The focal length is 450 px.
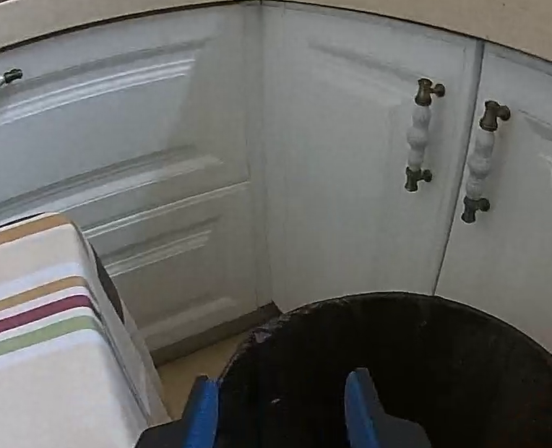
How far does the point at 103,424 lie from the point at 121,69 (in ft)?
1.715

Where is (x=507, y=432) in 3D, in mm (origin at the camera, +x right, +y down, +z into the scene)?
(182, 158, 284)

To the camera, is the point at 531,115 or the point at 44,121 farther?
the point at 44,121

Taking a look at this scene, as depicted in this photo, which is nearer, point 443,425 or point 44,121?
point 443,425

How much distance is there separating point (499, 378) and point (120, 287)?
2.056 ft

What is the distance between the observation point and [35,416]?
166 millimetres

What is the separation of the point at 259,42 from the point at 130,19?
0.665ft

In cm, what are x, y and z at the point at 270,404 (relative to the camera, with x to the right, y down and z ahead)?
(-0.4, 13.2, 30.7)

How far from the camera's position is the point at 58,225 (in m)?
0.307

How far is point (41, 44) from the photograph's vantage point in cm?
48.8

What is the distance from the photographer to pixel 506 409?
0.289 metres

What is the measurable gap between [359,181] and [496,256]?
0.209 metres

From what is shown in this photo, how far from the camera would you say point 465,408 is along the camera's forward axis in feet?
1.037

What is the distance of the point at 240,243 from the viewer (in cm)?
82.7

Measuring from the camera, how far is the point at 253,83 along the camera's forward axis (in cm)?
68.3

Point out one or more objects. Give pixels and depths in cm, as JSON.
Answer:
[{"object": "black trash bin", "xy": [484, 364], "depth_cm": 30.7}, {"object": "striped table", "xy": [0, 313], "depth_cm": 22.5}]

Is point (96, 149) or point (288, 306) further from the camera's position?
point (288, 306)

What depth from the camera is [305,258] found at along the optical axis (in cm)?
73.7
